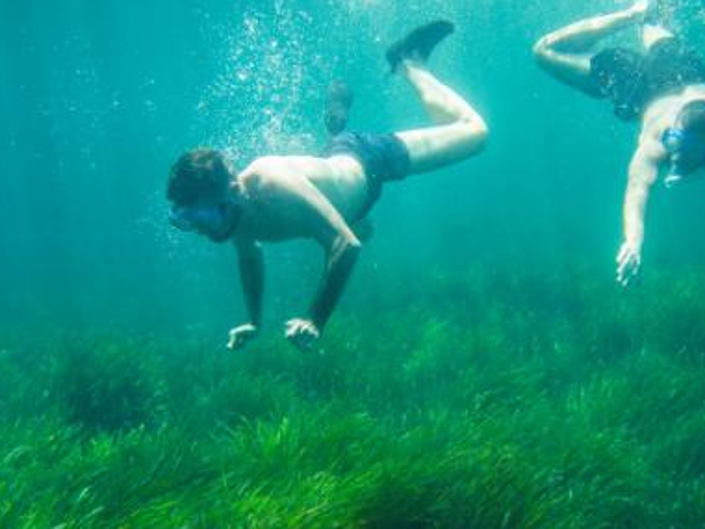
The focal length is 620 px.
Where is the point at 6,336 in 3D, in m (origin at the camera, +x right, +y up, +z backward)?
(-8.51, -1.87, -16.89)

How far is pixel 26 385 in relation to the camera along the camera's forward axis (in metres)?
9.84

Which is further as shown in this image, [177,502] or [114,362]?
[114,362]

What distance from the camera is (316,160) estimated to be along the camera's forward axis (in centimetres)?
608

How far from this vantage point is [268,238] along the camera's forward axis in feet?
18.4

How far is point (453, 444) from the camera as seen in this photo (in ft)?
16.2

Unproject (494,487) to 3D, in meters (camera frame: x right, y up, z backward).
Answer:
(0.95, -1.49, -3.97)

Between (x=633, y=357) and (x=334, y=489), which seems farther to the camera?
(x=633, y=357)

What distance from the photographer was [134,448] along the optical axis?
6042mm

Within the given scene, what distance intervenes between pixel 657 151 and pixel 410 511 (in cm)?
492

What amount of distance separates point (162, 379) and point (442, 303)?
22.9 feet

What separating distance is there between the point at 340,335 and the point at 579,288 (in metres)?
6.40

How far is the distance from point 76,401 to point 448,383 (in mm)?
4793

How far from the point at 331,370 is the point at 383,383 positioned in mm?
897

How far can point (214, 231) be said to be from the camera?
16.1 feet

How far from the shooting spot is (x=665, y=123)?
267 inches

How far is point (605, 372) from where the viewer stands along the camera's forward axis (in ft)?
26.8

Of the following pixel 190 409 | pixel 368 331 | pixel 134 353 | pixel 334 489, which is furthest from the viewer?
pixel 368 331

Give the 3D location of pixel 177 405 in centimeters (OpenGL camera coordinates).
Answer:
(-230, -191, -864)

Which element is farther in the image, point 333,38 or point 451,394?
point 333,38

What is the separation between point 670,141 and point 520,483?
12.8 ft

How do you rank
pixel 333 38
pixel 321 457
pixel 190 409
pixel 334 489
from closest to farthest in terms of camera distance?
pixel 334 489, pixel 321 457, pixel 190 409, pixel 333 38

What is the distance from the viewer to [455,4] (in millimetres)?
45940
